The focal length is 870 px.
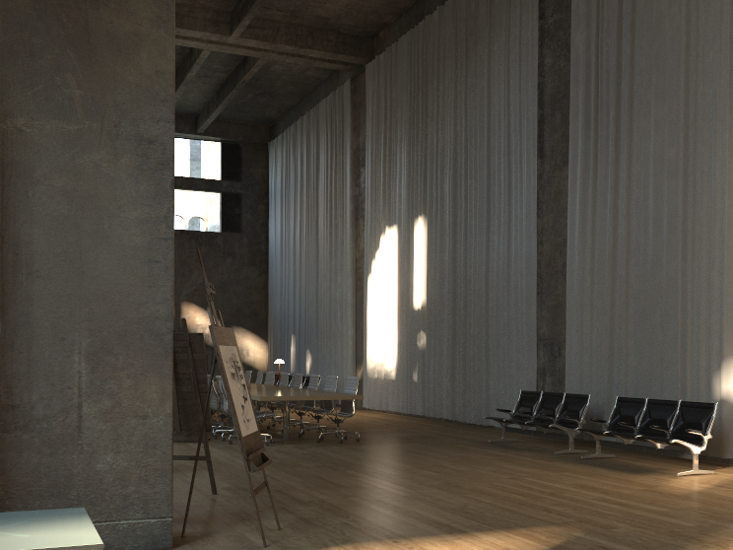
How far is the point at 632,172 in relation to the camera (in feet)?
41.5

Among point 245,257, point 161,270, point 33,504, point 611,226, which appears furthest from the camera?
point 245,257

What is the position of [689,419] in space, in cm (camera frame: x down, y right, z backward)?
(172, 387, -1012)

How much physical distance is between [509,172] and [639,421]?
6.23 m

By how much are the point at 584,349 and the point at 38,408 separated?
31.6 feet

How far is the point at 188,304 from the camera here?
2961 centimetres

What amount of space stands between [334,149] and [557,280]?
1118 cm

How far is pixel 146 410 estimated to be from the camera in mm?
5824

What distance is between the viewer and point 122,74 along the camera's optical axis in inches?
235

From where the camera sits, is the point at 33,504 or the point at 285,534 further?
the point at 285,534

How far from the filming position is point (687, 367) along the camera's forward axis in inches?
442

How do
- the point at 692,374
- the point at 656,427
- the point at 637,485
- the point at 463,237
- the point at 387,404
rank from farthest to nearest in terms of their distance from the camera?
1. the point at 387,404
2. the point at 463,237
3. the point at 692,374
4. the point at 656,427
5. the point at 637,485

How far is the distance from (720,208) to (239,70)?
53.7 feet

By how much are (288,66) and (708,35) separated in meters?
15.1

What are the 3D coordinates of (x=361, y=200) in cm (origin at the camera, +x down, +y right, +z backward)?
(-190, -13, -2283)

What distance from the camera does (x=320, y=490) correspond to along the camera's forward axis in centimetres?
845

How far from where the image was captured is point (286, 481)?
907cm

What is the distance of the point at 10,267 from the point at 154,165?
3.76ft

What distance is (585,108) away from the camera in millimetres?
13775

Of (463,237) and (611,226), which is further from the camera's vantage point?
(463,237)

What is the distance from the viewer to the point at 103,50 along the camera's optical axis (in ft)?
19.5

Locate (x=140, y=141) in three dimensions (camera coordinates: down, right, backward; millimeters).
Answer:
(-880, -1507, -5981)

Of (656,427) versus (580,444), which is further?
(580,444)
